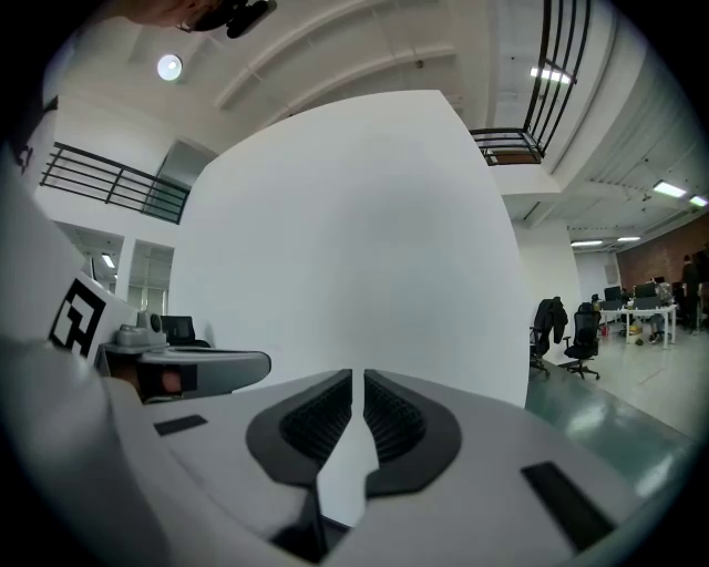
depth of pixel x=249, y=307
Answer:
64.4 centimeters
depth of pixel x=443, y=248
Answer:
36.5 centimeters
depth of pixel x=487, y=213
Answer:
32.7 centimeters
depth of pixel x=283, y=235
Answer:
60.1 centimeters
